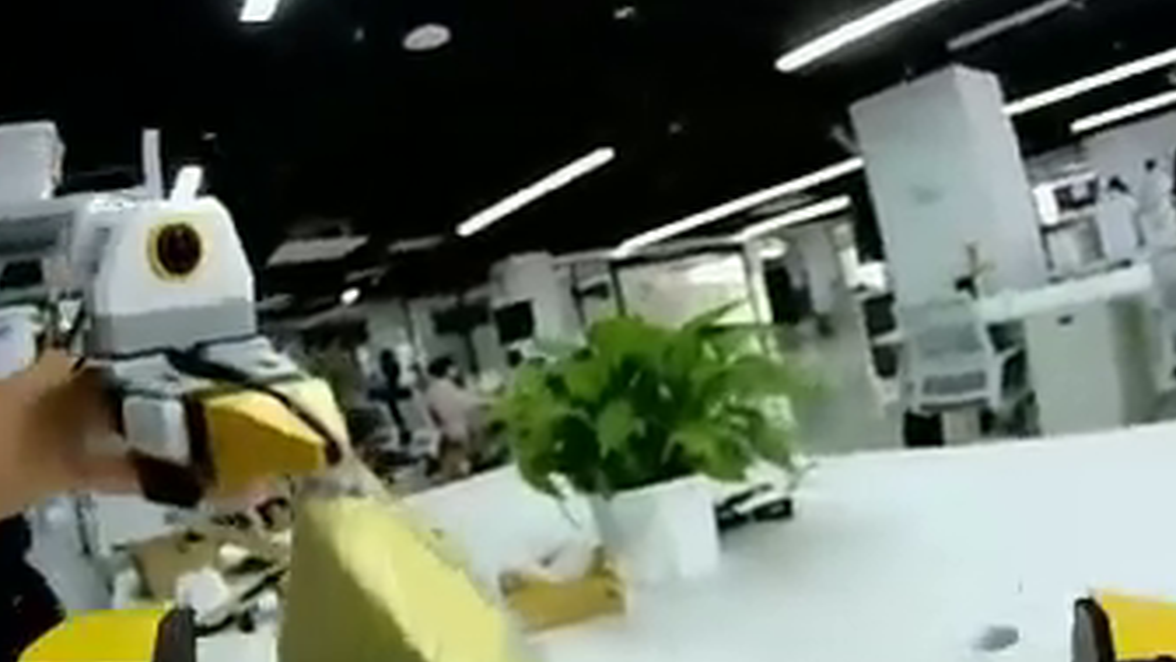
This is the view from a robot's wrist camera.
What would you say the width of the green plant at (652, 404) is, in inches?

approximately 7.1 in

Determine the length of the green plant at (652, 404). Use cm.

approximately 35.6 cm

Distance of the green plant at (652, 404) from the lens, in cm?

approximately 80.6 cm

